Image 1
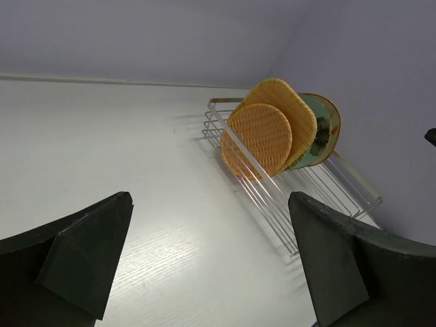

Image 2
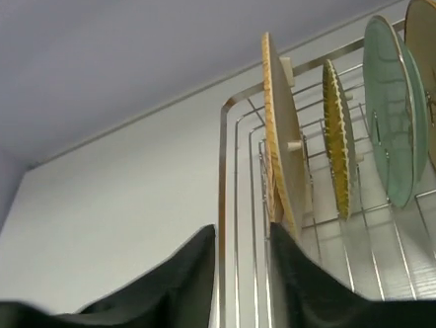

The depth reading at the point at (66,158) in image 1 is forty-eight centimetres.
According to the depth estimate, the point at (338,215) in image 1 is ten centimetres from the camera.
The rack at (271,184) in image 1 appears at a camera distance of fifty-three centimetres.
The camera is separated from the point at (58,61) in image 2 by eighty-three centimetres.
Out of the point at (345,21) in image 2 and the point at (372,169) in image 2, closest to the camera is the point at (372,169) in image 2.
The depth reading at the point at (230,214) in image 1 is fifty-six centimetres.
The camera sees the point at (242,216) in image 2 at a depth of fifty-six centimetres.
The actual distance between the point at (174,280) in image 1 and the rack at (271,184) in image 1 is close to twenty-five centimetres.
